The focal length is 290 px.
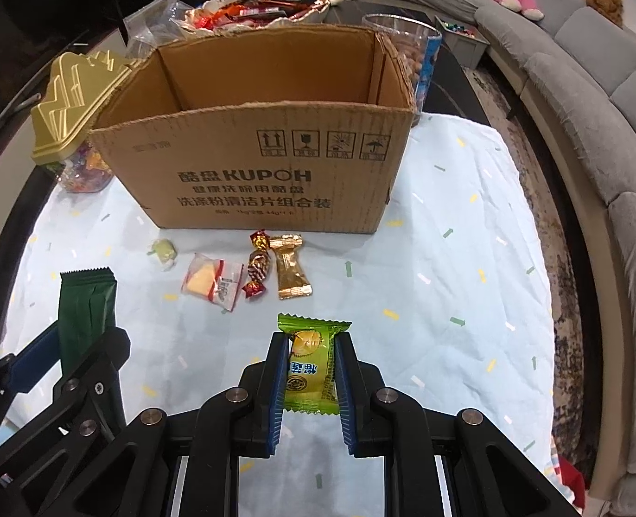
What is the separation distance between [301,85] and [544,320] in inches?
14.30

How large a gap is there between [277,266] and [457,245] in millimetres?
182

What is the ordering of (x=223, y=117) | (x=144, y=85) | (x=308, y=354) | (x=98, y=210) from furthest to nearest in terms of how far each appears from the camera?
(x=98, y=210) > (x=144, y=85) > (x=223, y=117) > (x=308, y=354)

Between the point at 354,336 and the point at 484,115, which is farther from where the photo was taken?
the point at 484,115

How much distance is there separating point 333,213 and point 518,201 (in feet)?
0.833

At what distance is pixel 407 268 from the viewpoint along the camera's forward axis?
0.854 feet

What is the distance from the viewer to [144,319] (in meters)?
0.239

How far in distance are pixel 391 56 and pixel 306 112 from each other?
11.4 centimetres

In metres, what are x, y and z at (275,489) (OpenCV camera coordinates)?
(-0.034, 0.191, 0.177)

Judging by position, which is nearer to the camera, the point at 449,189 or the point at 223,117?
the point at 223,117

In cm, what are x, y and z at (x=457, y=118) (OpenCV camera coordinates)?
(21.4, -21.5, 36.3)

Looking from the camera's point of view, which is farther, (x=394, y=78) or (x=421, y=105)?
(x=421, y=105)

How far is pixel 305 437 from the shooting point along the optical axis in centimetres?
19.9

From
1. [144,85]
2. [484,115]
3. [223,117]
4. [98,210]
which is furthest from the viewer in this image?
[484,115]

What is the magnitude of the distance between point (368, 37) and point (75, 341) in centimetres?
32.3

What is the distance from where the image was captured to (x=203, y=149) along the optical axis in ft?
0.560

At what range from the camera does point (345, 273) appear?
0.849 feet

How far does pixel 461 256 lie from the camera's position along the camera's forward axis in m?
0.265

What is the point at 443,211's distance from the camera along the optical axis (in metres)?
0.288

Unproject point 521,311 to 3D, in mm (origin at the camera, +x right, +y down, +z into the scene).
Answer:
(212, 54, 238)

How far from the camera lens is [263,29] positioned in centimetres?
20.3

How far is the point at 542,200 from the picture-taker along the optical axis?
800 millimetres

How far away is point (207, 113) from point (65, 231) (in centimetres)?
32.4
